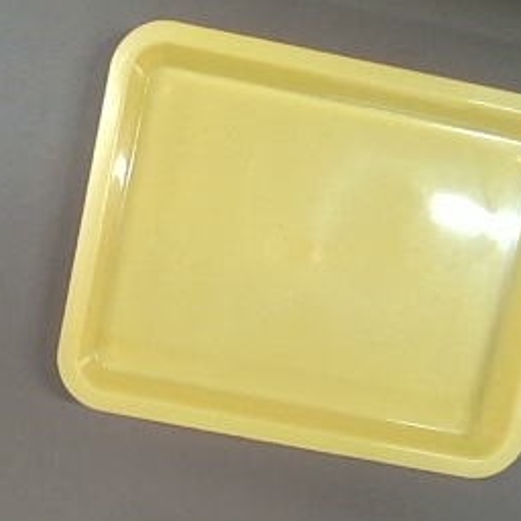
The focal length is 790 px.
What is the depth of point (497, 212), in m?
0.558
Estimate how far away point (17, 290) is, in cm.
55.8
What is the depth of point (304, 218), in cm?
55.6
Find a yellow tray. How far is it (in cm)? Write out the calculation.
Position in the image: (94, 298)
Endpoints: (285, 444), (362, 63)
Size in pixels = sqrt((362 - 285)^2 + (444 - 63)^2) = 389 px
Physical size: about 26.5 cm
Depth = focal length * physical size / size in pixels = 790 * 26.5 / 389 = 53.8 cm
